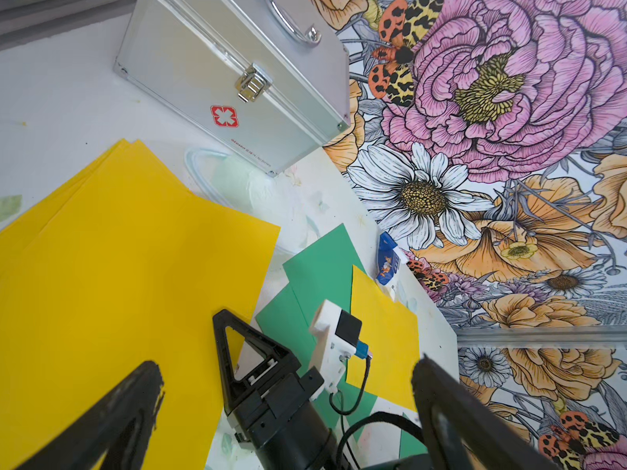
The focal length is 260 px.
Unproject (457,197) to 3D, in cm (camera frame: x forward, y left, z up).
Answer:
(60.0, -30.9, 7.8)

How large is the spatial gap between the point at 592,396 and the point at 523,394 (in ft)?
0.435

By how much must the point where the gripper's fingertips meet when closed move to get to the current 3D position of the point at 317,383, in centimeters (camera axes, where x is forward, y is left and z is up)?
(11.8, -1.1, -6.2)

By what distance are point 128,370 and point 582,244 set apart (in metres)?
0.826

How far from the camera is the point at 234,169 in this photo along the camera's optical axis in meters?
0.384

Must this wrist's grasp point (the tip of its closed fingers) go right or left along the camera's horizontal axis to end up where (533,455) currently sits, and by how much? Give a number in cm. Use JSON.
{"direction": "right", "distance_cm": 5.8}

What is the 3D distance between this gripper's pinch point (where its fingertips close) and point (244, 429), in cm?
12.9

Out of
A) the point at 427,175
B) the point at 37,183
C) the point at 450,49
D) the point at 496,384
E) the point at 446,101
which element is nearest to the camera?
the point at 37,183

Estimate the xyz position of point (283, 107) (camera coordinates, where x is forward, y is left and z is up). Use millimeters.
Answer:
(320, 38, 148)

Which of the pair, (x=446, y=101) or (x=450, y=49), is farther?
(x=446, y=101)

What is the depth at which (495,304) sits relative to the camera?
818 millimetres

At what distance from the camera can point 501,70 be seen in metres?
0.428

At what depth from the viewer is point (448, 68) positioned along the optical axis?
1.450ft

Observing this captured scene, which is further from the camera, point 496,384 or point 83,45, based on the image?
point 496,384

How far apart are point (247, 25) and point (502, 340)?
103.9 cm

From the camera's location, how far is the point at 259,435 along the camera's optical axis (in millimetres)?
185

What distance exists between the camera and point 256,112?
12.88 inches

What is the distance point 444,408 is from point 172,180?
321 millimetres

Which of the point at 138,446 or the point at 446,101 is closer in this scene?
the point at 138,446

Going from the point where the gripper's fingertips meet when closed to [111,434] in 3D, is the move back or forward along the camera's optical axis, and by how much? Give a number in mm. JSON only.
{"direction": "back", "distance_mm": 30}

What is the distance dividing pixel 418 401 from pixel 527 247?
709 mm

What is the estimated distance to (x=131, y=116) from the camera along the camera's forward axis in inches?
11.27

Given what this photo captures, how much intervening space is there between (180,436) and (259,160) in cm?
33.0

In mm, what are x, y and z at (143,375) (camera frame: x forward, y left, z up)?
(82, 55, -42)

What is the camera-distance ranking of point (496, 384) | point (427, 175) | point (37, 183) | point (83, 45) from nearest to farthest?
point (37, 183), point (83, 45), point (427, 175), point (496, 384)

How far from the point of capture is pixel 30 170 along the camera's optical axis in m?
0.209

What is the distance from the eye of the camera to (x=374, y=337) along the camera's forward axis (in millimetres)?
554
